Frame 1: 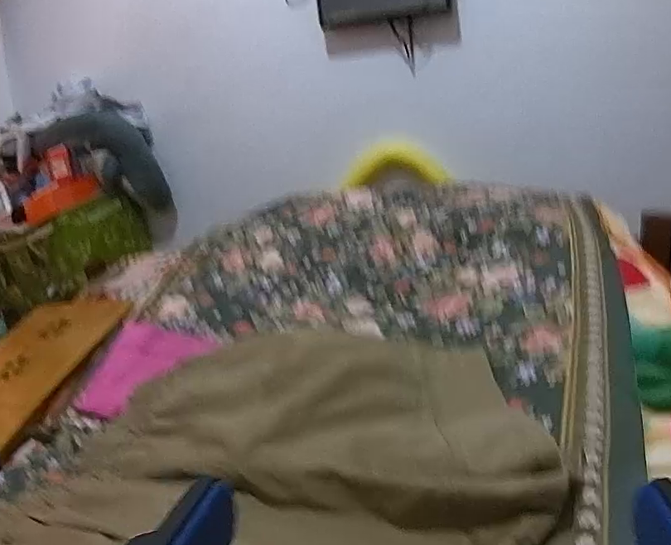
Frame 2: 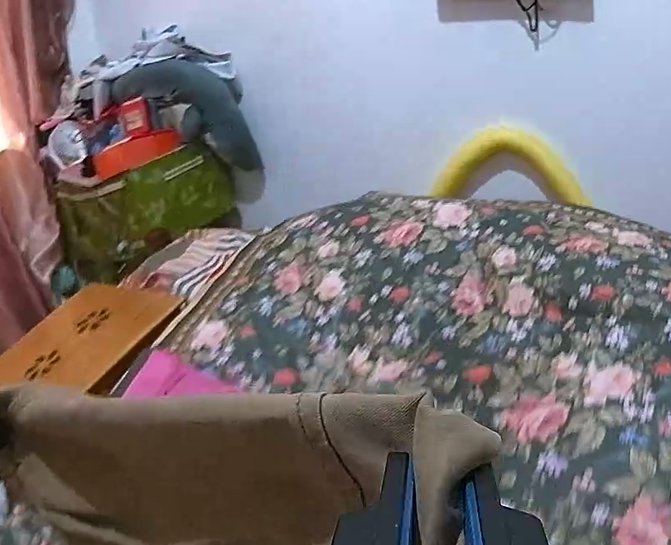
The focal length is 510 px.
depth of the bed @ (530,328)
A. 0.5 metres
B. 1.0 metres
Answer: A. 0.5 metres
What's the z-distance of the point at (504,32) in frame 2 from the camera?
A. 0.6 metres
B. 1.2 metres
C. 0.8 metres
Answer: B. 1.2 metres
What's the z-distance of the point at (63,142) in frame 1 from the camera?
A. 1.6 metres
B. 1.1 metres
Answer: A. 1.6 metres
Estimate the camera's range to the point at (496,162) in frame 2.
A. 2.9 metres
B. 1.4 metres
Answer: B. 1.4 metres
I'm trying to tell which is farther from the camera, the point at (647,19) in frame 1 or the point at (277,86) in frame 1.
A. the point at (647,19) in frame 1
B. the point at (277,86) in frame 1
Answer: B. the point at (277,86) in frame 1
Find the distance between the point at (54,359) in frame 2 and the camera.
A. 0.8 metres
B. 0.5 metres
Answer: A. 0.8 metres
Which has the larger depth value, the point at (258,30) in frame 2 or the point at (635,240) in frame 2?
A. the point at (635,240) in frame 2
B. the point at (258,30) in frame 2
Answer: B. the point at (258,30) in frame 2
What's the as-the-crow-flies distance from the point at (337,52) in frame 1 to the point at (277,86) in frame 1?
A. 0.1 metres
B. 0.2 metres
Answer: B. 0.2 metres
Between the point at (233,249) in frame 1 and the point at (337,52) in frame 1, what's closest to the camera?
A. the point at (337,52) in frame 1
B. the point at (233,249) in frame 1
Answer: B. the point at (233,249) in frame 1
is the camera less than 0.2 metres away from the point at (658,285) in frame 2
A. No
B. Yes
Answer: A. No
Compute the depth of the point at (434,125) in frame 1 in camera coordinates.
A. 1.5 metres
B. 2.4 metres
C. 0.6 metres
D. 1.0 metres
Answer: A. 1.5 metres
